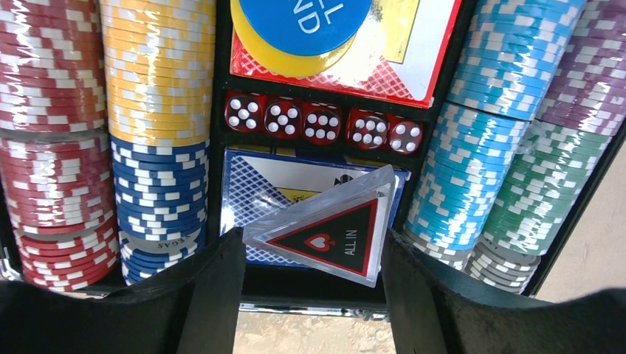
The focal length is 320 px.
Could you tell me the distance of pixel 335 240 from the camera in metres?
0.14

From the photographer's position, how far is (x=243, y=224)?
164 mm

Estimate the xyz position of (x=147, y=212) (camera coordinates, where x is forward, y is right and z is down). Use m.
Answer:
(0.135, -0.073, 0.013)

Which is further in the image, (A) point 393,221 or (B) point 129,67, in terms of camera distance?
(A) point 393,221

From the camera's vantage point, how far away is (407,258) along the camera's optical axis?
0.343 feet

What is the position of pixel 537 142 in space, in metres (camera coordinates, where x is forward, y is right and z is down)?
(0.151, 0.104, -0.018)

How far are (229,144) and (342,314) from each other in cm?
14.4

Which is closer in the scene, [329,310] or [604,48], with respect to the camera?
[604,48]

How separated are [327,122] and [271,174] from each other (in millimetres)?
36

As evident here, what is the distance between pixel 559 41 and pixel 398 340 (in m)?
0.13

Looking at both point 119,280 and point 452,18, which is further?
point 119,280

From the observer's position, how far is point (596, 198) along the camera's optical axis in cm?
21.7

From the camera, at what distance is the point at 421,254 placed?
0.11m

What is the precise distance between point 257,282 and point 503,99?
0.15 meters

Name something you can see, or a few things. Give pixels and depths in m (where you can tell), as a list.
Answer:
- clear triangular button (325,234)
- chip rows (159,110): 0.119 m
- blue card deck (269,178): 0.155 m

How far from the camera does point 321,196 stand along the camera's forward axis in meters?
0.14

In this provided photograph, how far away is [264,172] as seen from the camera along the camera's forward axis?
0.15 m

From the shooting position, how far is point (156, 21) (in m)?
0.11
